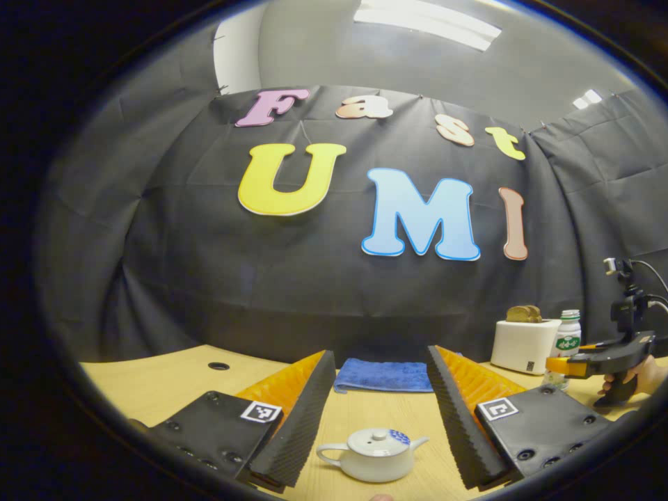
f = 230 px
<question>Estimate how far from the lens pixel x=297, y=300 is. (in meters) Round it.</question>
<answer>Approximately 0.59 metres</answer>
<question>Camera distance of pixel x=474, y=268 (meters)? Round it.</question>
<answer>Approximately 0.58 metres</answer>
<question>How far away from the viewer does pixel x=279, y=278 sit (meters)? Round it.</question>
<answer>Approximately 0.61 metres</answer>
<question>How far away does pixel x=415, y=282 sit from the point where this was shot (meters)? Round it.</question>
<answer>Approximately 0.58 metres</answer>
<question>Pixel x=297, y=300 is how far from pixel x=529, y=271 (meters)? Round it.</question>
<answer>Approximately 0.80 metres</answer>
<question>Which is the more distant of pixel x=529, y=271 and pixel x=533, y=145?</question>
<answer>Pixel x=533, y=145</answer>
